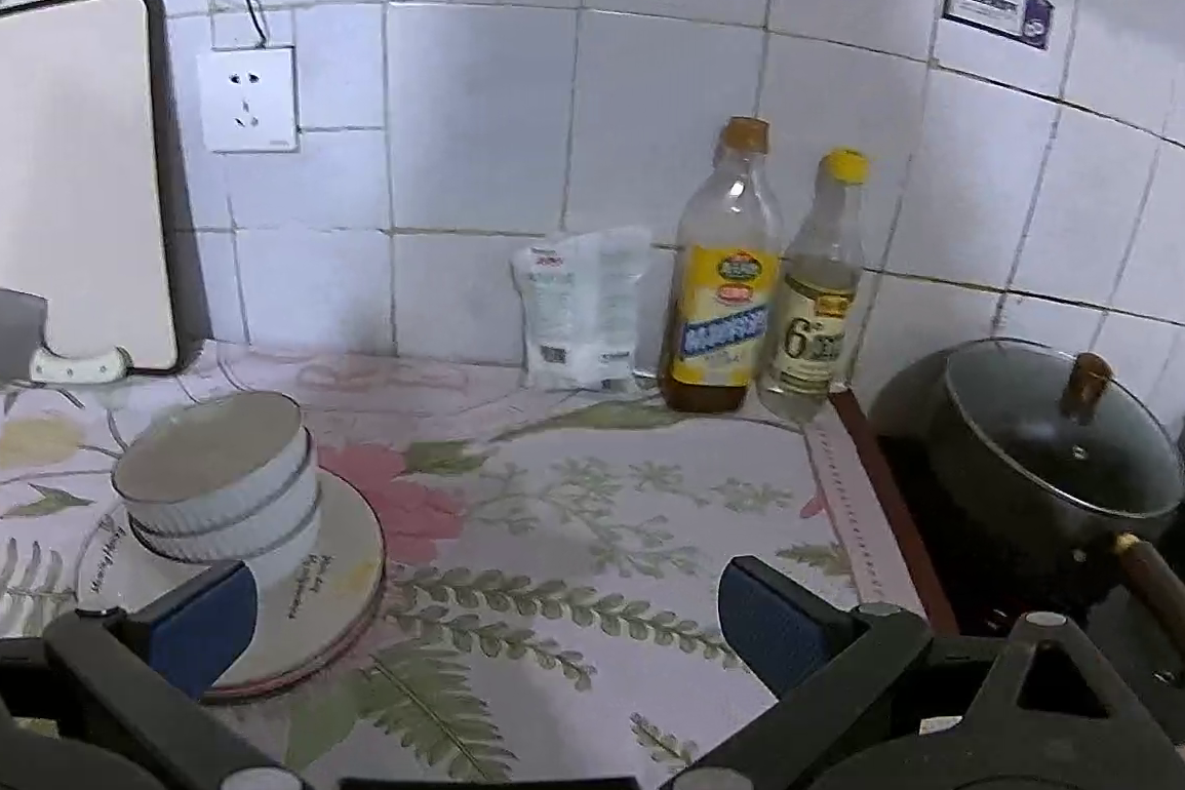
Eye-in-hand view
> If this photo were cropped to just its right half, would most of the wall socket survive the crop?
no
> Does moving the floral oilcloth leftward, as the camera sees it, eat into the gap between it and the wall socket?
yes
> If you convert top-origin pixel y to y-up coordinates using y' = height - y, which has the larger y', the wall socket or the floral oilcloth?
the wall socket
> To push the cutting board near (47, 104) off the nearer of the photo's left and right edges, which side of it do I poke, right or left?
right
